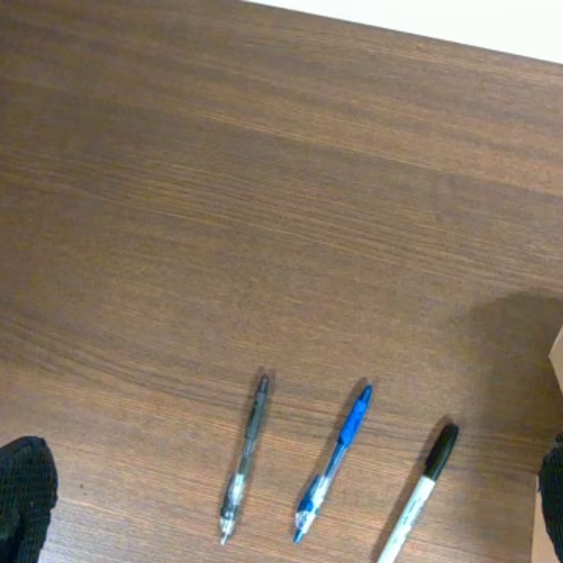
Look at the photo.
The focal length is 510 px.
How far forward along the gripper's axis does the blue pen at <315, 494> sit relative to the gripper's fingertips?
That'd be 237 millimeters.

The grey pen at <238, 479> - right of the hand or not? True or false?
false

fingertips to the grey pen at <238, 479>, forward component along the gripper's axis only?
I'd say 246 millimeters.

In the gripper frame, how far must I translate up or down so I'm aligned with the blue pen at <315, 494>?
You'd move 280 millimeters down.

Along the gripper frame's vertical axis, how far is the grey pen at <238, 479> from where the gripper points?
Move the gripper 271 millimeters down.

